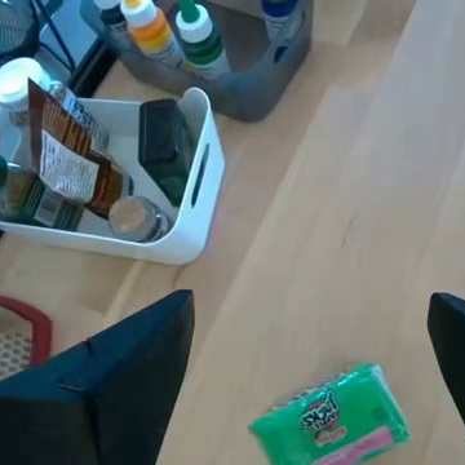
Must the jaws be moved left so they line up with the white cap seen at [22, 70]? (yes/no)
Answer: Yes.
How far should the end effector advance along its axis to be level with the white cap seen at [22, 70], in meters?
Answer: 0.254 meters.
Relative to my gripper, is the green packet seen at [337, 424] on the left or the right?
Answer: Right.
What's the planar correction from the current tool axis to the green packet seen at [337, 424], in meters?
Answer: Right 0.034 meters, down 0.158 meters.
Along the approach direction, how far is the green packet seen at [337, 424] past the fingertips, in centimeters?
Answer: 12.3 centimeters.
